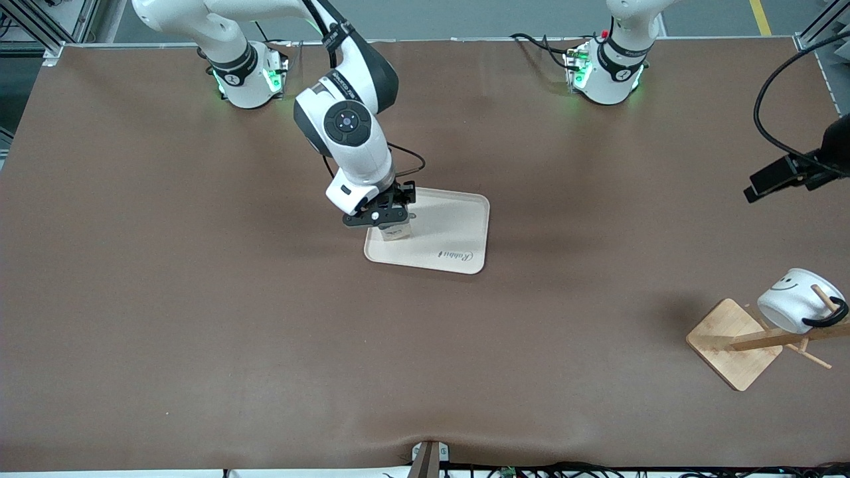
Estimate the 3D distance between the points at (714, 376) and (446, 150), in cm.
85.2
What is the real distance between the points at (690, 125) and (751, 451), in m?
0.837
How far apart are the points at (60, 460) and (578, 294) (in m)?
1.232
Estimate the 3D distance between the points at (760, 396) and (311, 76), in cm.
142.3
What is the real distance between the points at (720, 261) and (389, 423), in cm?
90.3
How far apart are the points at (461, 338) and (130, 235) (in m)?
0.905
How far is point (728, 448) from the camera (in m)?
0.945
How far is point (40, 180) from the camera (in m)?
1.208
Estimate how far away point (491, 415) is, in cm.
97.8
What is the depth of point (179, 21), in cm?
96.2
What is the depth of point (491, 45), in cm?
134.0
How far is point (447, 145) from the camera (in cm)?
122.7
